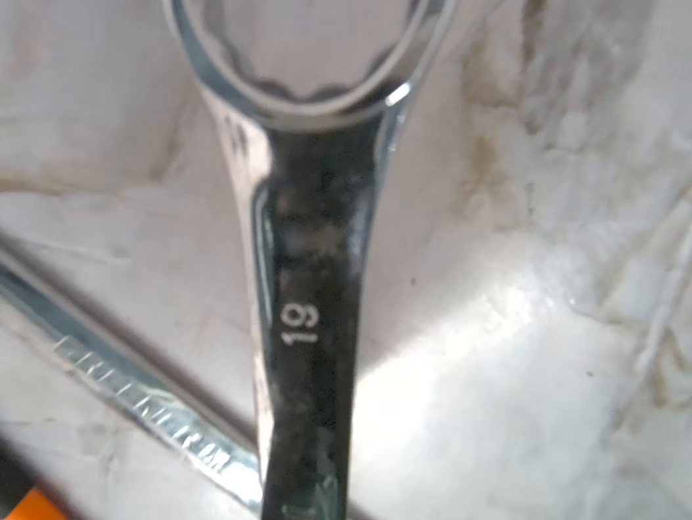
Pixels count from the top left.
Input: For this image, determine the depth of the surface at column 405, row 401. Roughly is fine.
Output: Roughly 0.12 m
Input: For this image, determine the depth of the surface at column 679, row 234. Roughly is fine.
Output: Roughly 0.11 m
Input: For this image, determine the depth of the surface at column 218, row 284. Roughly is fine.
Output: Roughly 0.11 m
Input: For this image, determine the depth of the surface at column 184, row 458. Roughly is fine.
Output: Roughly 0.13 m
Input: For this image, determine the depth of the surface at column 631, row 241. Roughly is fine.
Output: Roughly 0.11 m
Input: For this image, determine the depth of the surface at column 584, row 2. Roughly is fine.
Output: Roughly 0.09 m
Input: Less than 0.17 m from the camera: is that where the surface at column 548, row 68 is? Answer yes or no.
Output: Yes
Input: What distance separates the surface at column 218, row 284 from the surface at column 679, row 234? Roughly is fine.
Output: Roughly 0.11 m
